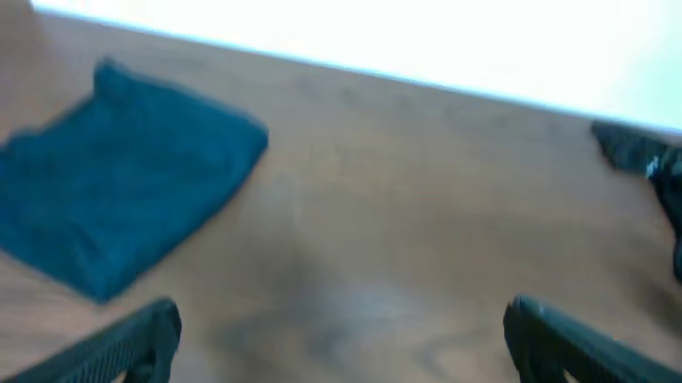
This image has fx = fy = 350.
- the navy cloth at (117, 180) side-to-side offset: Left: 26 centimeters.
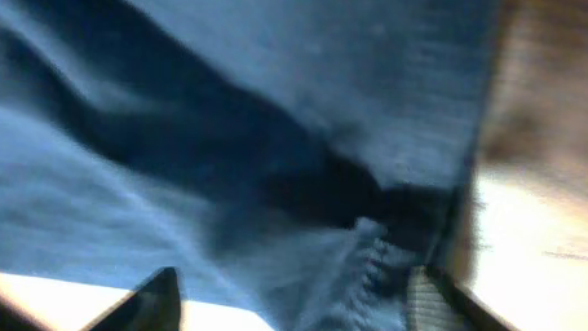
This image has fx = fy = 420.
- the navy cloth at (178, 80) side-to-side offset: Left: 4 centimeters.
